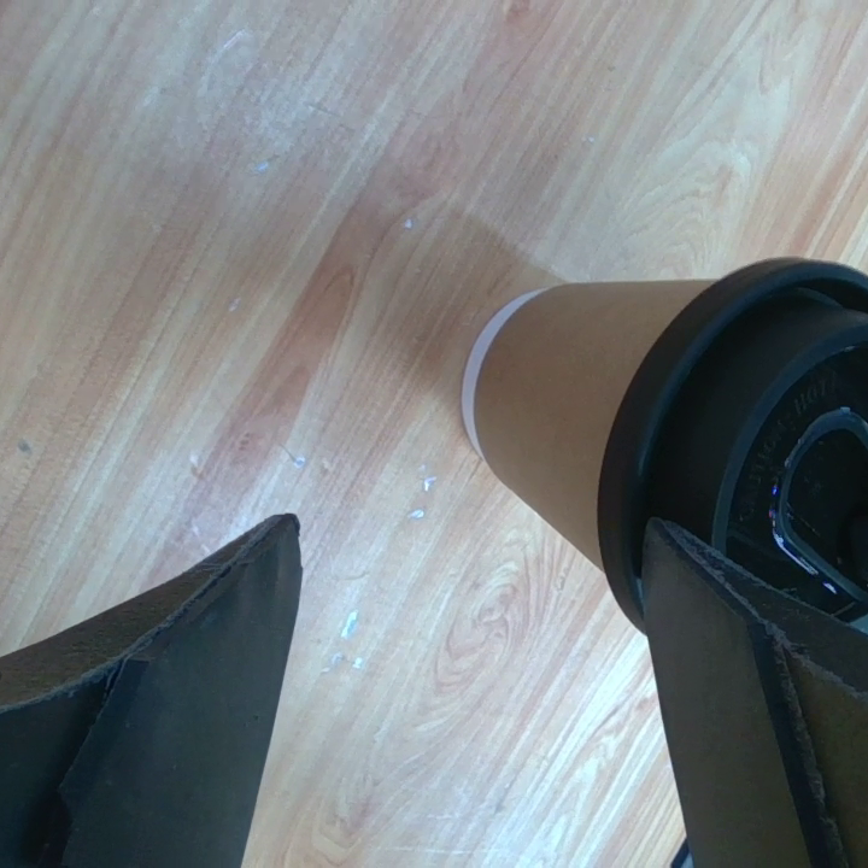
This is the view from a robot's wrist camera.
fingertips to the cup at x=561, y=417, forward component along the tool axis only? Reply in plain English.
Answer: Close to 3.4 centimetres.
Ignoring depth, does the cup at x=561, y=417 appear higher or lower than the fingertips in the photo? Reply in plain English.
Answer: In the photo, the cup at x=561, y=417 appears higher than the fingertips.
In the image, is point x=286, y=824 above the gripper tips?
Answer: No.
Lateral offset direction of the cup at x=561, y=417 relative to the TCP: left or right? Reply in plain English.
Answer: I'm going with right.
